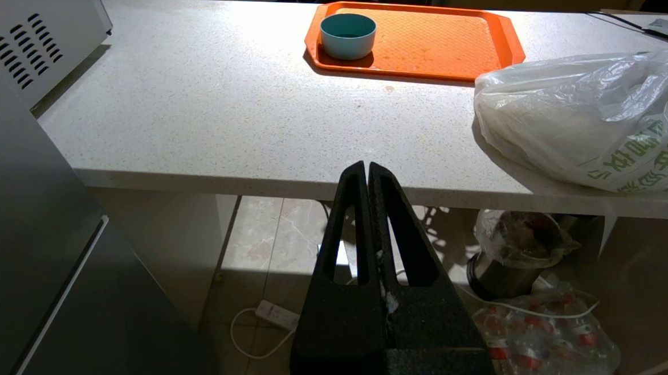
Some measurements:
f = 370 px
Can you estimate how far pixel (267, 256) is from pixel (209, 366) (m)? 0.44m.
Guess how far pixel (267, 256) is from the lens. Give it in m. 1.38m.
If I drew a straight line from pixel (459, 198) to pixel (365, 133), how long would it be (m)? 0.17m.
